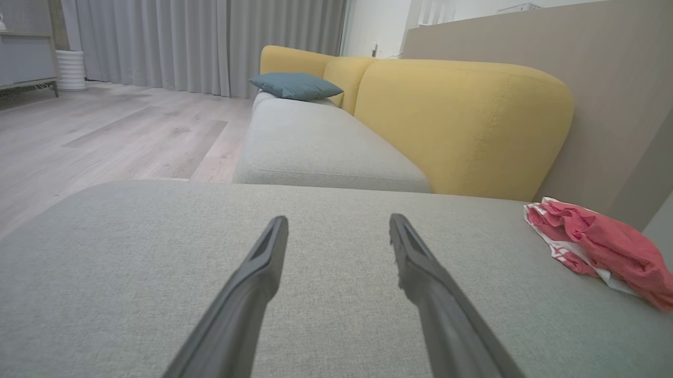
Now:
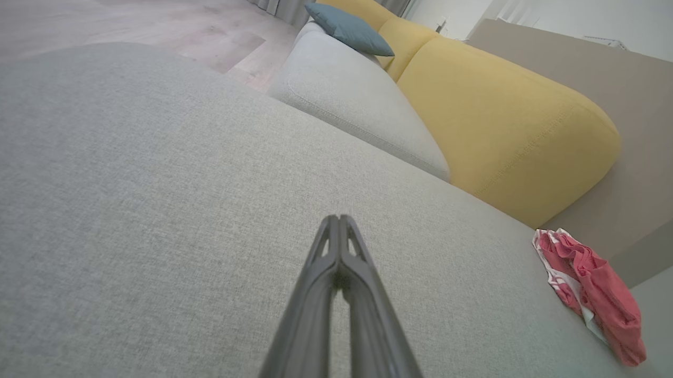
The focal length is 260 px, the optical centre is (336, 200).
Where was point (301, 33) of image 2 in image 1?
[254, 106]
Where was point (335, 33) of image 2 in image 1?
[283, 94]
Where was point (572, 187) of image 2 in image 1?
[545, 148]
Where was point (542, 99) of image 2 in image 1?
[478, 83]
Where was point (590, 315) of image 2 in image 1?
[606, 274]
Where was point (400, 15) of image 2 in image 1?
[337, 53]
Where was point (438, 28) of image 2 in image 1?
[373, 53]
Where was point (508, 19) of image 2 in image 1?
[428, 22]
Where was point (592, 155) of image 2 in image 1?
[548, 113]
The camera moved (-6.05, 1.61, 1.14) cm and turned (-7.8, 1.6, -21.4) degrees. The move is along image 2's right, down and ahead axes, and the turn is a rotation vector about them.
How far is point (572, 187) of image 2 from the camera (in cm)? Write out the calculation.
Same point in image 1: (545, 148)
Lens distortion: too large to triangulate
Estimated depth: about 69.8 cm
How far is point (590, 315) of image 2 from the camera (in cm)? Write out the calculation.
Same point in image 1: (606, 274)
Lens distortion: too large to triangulate
Estimated depth: about 36.6 cm
